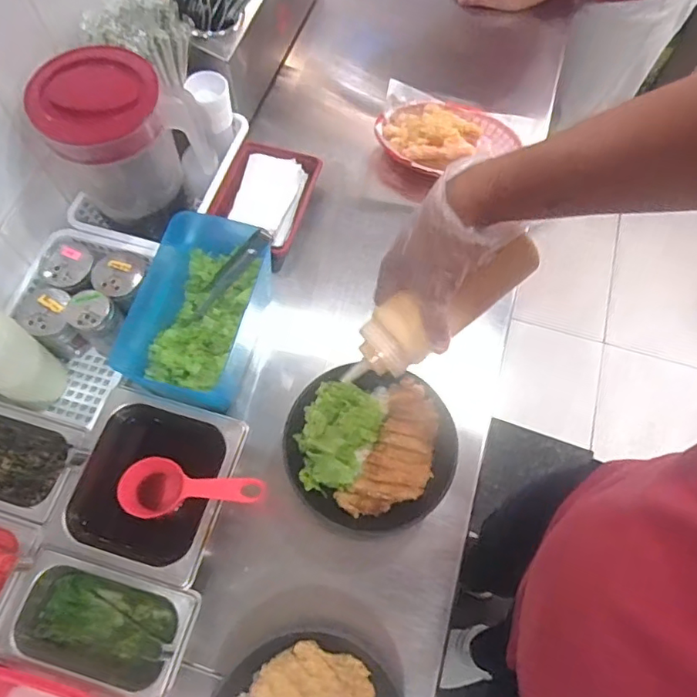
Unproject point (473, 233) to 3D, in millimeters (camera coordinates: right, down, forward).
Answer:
(96, -89, 417)

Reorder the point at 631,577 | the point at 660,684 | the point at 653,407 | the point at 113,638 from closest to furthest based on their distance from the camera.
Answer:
1. the point at 660,684
2. the point at 631,577
3. the point at 113,638
4. the point at 653,407

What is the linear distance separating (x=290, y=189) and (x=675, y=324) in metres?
1.371

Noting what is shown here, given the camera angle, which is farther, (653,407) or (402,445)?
(653,407)

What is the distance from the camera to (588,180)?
1.277 ft

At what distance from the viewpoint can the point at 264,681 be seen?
0.496 meters

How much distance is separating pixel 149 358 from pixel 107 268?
12.5cm

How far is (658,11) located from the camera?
1.028 m

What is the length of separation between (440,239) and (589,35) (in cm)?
94.7

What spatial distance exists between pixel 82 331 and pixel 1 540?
23.3 cm

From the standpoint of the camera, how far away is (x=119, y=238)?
2.274 feet

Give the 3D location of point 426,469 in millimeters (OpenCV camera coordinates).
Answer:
(85, 131, 588)

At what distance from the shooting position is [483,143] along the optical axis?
2.699 feet

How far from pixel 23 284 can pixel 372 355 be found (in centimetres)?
46.7

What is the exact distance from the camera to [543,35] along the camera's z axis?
39.21 inches

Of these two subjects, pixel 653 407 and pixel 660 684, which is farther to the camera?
pixel 653 407

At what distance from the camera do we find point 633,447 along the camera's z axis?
4.916ft

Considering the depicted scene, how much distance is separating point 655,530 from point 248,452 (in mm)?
499

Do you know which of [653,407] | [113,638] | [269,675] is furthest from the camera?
[653,407]

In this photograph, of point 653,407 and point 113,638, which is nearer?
point 113,638

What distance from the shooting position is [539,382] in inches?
61.20

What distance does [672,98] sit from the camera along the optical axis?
36.1 centimetres

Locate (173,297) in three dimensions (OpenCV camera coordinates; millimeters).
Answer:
(-220, -65, 682)
